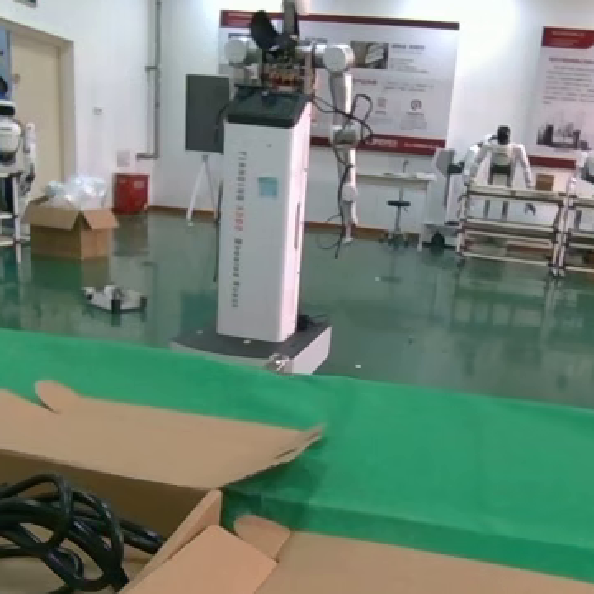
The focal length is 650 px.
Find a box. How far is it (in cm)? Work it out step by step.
Position in the image: (66, 233)
Edge pixels: (31, 228), (111, 236)
Size in pixels = sqrt((111 - 31)**2 + (236 - 228)**2) = 80 px
True size ~ 63.2 cm
Distance from the camera = focal length * true size / size in pixels = 650 * 63.2 / 80 = 513.5 cm
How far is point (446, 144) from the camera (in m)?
6.464
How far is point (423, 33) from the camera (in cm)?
622.4
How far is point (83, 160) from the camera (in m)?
6.344
